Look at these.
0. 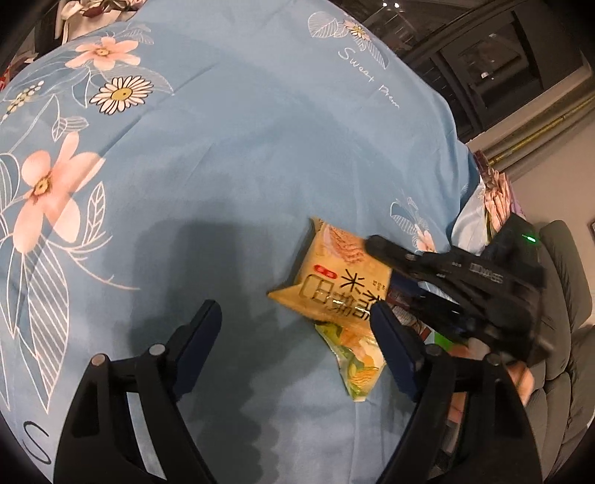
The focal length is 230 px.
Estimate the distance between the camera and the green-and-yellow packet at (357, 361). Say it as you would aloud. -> fifteen centimetres
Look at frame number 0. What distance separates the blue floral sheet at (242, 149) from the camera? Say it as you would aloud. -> nineteen centimetres
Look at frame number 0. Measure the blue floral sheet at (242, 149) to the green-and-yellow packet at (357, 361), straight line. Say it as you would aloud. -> twenty-one centimetres
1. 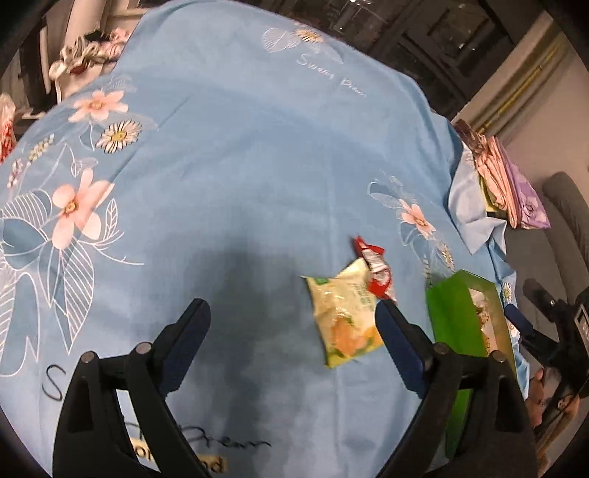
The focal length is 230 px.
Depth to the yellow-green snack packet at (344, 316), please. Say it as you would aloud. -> nineteen centimetres
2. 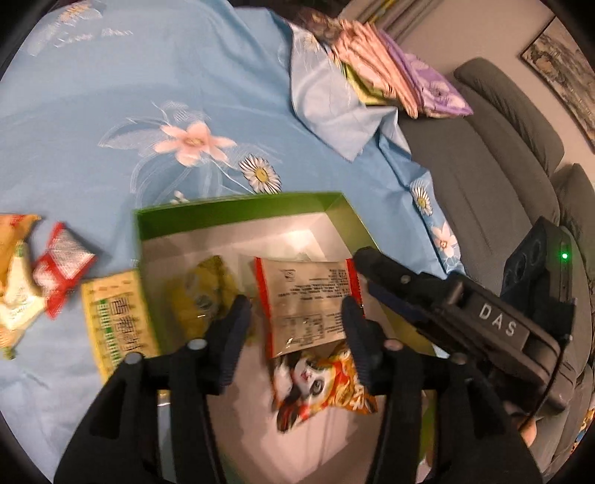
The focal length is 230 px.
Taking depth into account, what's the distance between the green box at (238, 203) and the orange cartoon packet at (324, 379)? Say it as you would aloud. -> fifteen centimetres
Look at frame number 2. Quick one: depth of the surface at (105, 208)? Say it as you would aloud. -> sixteen centimetres
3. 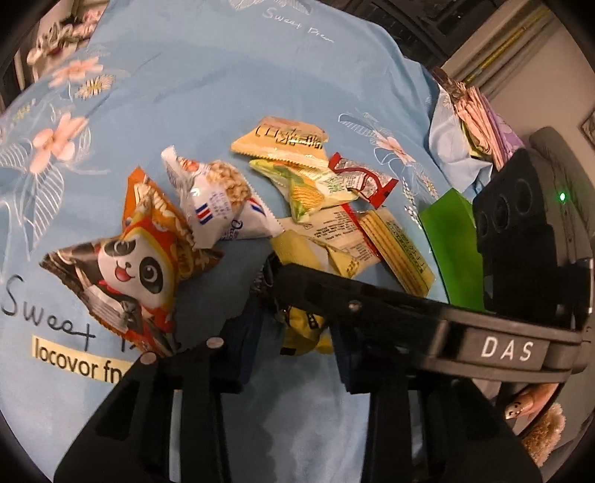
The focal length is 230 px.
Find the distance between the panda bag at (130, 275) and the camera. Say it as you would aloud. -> seven centimetres
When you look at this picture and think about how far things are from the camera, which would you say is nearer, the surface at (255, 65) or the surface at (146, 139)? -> the surface at (146, 139)
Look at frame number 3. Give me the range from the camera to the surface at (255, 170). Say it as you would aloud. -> twenty centimetres
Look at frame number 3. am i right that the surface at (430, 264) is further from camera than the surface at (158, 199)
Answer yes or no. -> yes
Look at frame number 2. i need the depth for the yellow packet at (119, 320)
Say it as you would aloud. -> twelve centimetres
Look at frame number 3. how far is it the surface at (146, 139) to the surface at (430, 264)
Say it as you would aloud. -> thirty-six centimetres
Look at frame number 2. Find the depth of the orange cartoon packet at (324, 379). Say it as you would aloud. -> fourteen centimetres
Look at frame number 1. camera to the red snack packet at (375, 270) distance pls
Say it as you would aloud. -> twenty-four centimetres
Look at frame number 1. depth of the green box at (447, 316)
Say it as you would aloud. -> twenty-five centimetres
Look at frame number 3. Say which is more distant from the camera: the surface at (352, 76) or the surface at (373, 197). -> the surface at (352, 76)
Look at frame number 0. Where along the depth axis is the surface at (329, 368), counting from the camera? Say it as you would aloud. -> sixteen centimetres
